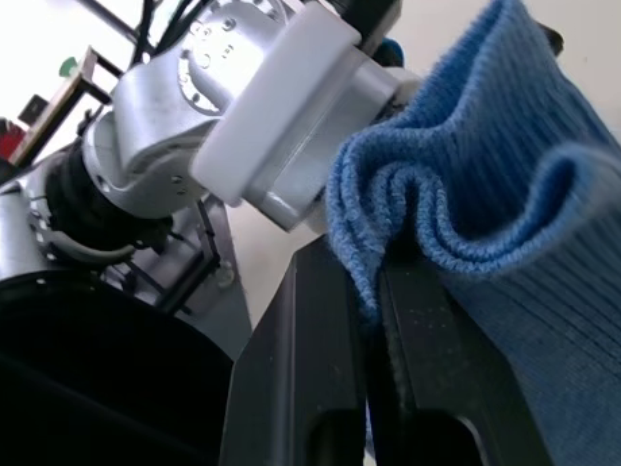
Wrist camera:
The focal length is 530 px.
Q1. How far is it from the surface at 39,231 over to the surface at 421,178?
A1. 26.0 cm

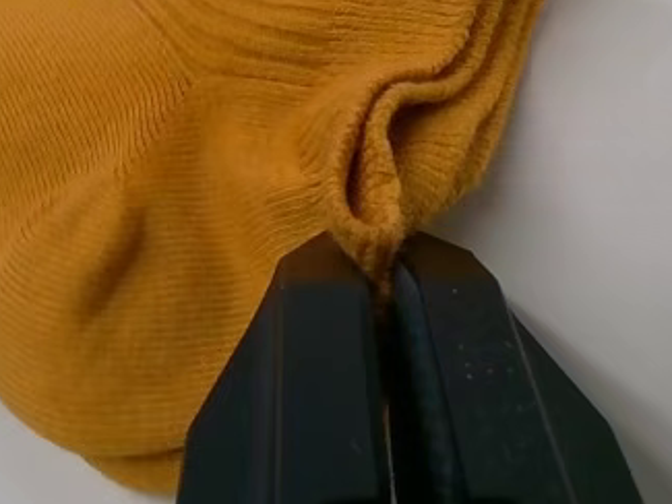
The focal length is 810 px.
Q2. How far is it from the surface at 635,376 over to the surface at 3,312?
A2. 7.9 cm

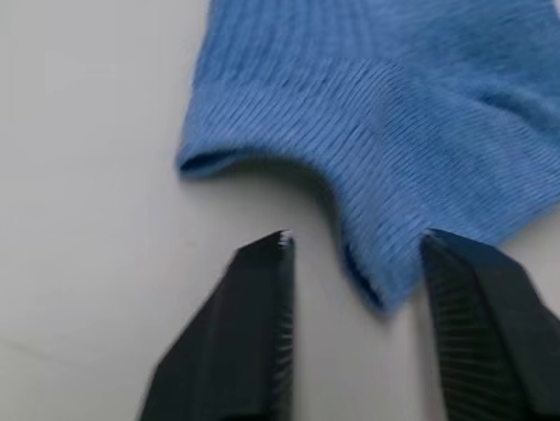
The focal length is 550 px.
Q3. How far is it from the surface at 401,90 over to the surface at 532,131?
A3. 3.0 cm

